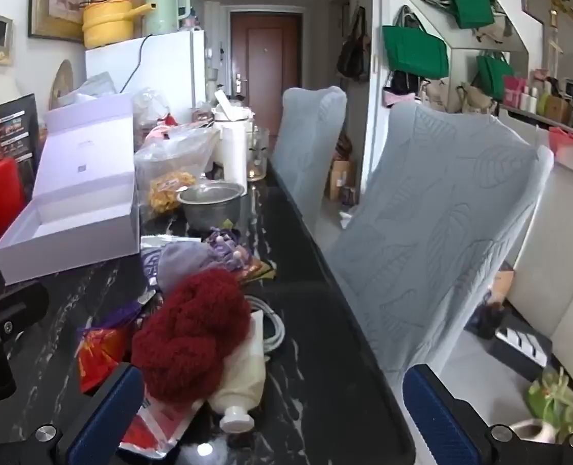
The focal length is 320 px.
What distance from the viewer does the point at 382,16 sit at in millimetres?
1648

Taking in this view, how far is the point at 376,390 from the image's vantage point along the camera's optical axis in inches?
8.70

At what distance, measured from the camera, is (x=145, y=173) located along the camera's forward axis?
0.535 m

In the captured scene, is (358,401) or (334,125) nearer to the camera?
(358,401)

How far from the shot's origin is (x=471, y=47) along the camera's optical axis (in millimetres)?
1806

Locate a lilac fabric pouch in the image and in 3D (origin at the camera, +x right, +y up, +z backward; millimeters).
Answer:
(184,261), at (-84, -23, -249)

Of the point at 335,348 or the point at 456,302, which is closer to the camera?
the point at 335,348

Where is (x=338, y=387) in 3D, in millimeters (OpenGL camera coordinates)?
(42, -120, -224)

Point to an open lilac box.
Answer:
(76, 225)

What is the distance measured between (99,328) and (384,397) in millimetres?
245

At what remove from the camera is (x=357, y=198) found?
228.2 cm

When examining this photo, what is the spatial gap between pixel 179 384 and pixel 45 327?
213mm

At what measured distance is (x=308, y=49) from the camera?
3.460 m

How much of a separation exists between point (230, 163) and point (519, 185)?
474mm

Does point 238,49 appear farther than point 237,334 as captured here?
Yes

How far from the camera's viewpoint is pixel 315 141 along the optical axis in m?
0.787

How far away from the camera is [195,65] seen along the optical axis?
43.84 inches

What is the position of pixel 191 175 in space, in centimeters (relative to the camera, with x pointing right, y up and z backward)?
(-16.3, 10.2, -52.6)

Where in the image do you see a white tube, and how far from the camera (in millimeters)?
(242,378), 195 millimeters

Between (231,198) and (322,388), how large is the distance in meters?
0.277
